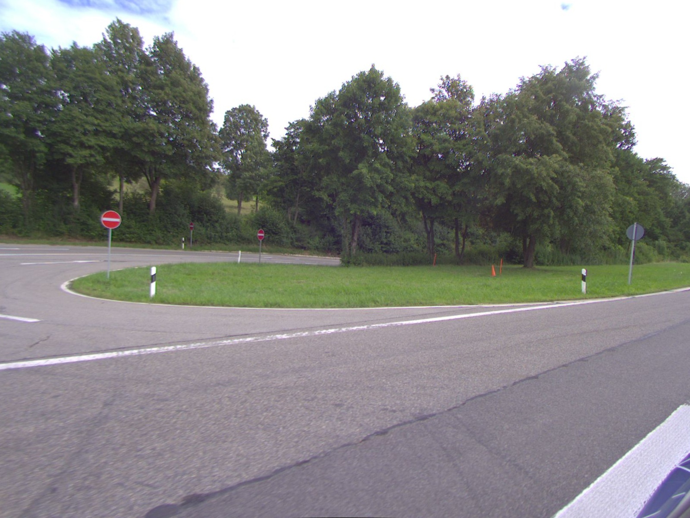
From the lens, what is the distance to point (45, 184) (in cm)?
3452

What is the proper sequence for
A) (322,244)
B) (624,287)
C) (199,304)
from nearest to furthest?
(199,304) → (624,287) → (322,244)

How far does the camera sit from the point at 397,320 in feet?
31.4

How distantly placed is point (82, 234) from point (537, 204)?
118 feet

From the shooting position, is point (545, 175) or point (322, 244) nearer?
point (545, 175)

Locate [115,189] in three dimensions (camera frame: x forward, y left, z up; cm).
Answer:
(4181, 2244, 656)

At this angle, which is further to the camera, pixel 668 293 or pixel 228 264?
pixel 228 264

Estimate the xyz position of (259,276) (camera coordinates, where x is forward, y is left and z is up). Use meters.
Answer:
(21.75, 4.33, -0.88)

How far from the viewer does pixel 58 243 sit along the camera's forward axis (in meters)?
32.8

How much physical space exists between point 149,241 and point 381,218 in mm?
28825

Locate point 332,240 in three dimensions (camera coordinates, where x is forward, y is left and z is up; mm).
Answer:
(51669, 1499, 2142)

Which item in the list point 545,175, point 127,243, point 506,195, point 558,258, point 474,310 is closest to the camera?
point 474,310

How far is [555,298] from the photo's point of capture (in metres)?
14.6

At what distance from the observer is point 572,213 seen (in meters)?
27.4

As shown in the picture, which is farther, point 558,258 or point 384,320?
point 558,258

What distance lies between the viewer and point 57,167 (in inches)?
1375

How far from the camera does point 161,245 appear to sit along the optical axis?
1515 inches

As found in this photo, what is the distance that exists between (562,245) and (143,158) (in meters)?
44.2

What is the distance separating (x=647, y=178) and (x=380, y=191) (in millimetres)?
34663

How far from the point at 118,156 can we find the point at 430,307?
33632 millimetres

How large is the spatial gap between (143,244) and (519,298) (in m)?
32.9

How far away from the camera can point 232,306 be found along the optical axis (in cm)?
1218

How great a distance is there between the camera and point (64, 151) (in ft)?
120
